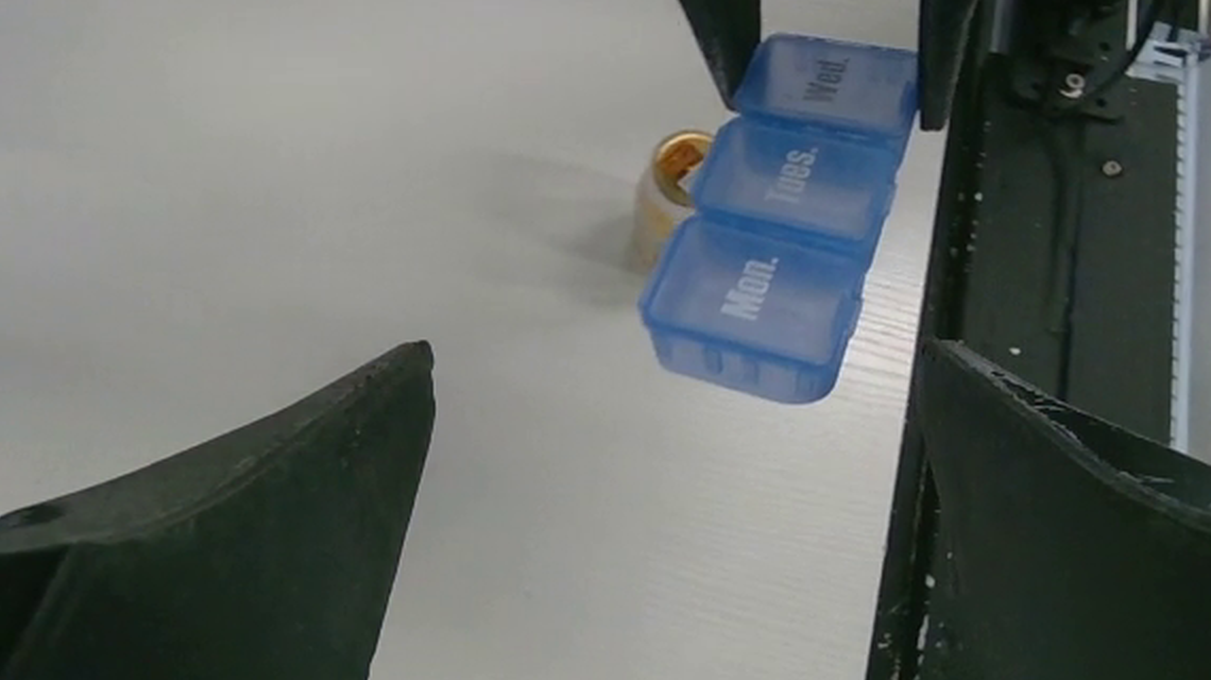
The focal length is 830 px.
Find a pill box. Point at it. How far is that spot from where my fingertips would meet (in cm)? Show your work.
Where the fingertips would meet: pixel (674, 360), depth ≈ 14.9 cm
Pill box: pixel (746, 309), depth ≈ 16.5 cm
Forward = object depth - fingertip depth = 16.5 - 14.9 = 1.6 cm
Right of the fingertips ≈ 1.4 cm
Down from the fingertips ≈ -0.8 cm
Straight-line distance = √(forward² + right² + down²) = √(1.6² + 1.4² + (-0.8)²) = 2.3 cm
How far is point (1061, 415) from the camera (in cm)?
10.6
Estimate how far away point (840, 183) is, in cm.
17.8
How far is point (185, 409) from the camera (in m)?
0.413
